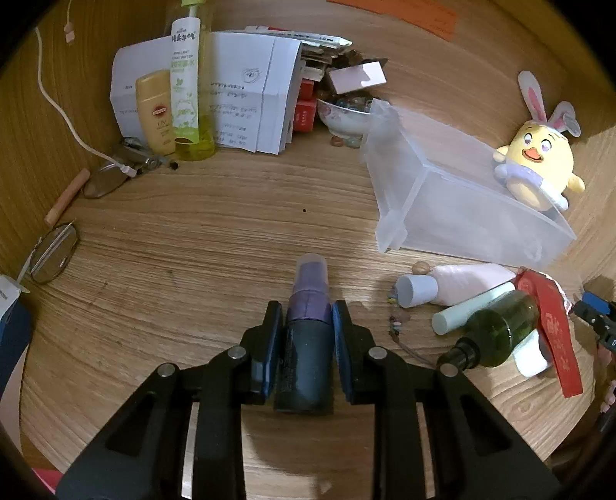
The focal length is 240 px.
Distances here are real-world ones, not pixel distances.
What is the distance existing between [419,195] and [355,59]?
21.9cm

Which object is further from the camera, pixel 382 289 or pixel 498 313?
pixel 382 289

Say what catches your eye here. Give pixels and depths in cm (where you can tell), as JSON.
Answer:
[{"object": "red ribbon", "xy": [554, 331]}, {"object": "bowl", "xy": [343, 115], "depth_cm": 26.2}, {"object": "clear plastic bin", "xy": [454, 196]}, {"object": "pink bottle", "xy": [458, 285], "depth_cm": 14.8}, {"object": "green bottle", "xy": [497, 331], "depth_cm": 9.9}, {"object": "purple cap", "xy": [309, 305], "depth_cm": 11.0}]

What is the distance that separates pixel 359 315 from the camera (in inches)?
5.40

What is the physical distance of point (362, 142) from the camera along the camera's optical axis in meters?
0.261

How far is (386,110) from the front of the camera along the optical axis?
7.33 inches

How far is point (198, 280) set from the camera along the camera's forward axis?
0.448ft

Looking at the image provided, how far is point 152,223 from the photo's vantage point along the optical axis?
16.0cm

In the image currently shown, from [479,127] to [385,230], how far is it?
39.0 cm

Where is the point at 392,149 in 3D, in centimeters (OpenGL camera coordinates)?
(6.7, 8.0, -16.9)

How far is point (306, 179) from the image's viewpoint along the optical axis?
0.225m

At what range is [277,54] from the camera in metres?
0.161

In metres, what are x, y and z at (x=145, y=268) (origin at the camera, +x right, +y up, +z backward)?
(-0.111, -0.013, -0.134)

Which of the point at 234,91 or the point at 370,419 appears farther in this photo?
the point at 234,91

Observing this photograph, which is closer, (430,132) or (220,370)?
(220,370)

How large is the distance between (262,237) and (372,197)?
118mm

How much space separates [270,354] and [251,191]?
156 mm

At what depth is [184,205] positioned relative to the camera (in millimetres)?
178
